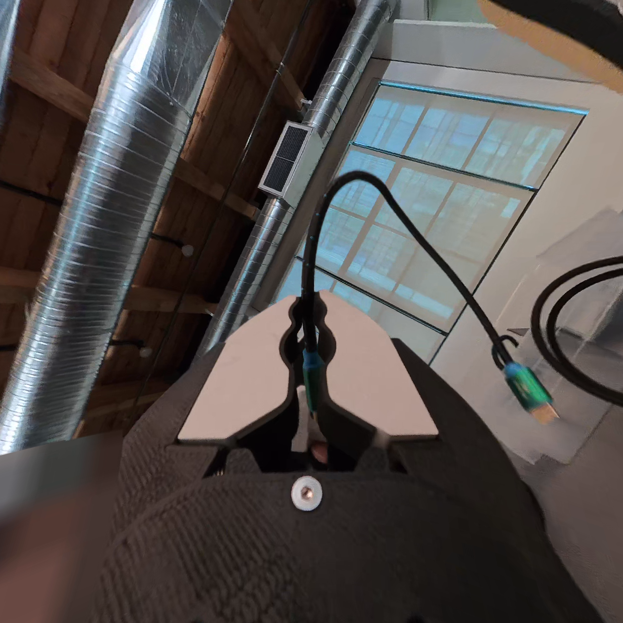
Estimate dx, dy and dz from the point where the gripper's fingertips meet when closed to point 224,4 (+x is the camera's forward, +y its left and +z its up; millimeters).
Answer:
(1361, 499, 1764)

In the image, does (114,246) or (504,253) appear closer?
(114,246)

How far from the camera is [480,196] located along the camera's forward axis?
2.632 meters

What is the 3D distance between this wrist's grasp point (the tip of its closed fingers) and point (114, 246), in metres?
1.988

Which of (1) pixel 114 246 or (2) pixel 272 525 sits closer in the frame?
(2) pixel 272 525

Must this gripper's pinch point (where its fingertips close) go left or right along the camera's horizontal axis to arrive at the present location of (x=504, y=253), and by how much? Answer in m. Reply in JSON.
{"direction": "right", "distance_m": 1.809}

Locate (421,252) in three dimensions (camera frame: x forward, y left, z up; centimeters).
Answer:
(284.8, -119.7, 64.5)

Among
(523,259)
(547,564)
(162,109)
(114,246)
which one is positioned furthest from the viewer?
(523,259)

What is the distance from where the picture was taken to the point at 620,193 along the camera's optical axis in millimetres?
2132

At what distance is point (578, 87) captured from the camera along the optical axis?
2.286 meters

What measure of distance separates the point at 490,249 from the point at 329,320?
3077 mm

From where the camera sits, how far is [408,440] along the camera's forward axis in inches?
2.50

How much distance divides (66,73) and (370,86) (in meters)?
2.905

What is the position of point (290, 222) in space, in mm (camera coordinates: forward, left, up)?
(3401, 268, 1163)

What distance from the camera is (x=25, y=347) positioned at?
5.354 feet

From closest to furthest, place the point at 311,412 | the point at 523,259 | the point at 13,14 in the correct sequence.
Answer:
the point at 311,412 < the point at 13,14 < the point at 523,259

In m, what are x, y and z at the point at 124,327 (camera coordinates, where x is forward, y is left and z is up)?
(2.711, 1.944, -0.163)

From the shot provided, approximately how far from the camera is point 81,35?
1.602 m

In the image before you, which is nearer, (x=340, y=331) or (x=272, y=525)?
(x=272, y=525)

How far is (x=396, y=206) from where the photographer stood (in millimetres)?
224

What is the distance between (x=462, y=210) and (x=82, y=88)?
3.236 meters

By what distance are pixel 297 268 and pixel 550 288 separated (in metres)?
3.299

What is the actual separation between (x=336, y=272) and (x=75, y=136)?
252.1cm

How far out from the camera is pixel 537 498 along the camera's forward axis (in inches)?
12.09

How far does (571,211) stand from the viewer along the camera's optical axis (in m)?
2.259

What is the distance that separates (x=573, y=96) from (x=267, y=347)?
146.65 inches

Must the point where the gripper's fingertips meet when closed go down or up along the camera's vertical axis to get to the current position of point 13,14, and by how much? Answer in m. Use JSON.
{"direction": "up", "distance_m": 1.192}
